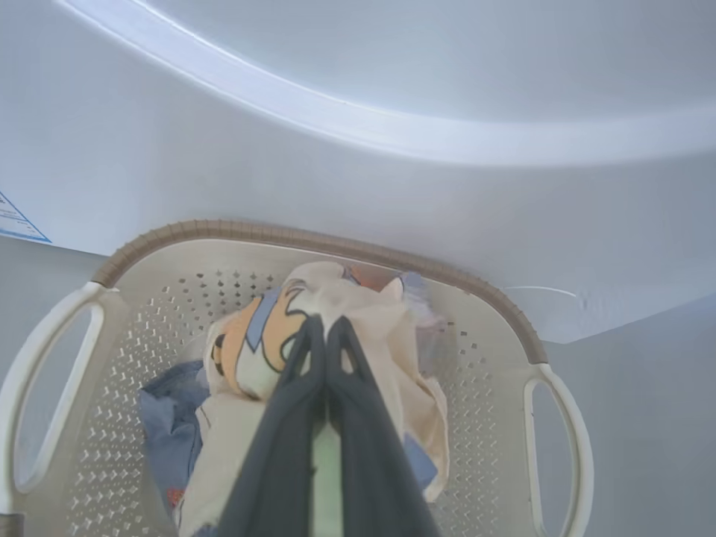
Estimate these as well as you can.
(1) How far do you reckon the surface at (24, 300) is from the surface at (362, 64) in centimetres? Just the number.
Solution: 35.7
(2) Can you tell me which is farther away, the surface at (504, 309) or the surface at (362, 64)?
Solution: surface at (504, 309)
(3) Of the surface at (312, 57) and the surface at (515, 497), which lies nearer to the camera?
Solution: surface at (312, 57)
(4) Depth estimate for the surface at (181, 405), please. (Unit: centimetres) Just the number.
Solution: 26.0
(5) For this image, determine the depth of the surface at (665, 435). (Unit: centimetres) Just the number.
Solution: 38.1
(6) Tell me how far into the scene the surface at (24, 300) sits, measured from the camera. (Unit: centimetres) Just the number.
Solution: 30.2
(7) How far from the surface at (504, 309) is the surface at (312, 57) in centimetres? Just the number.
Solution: 19.6
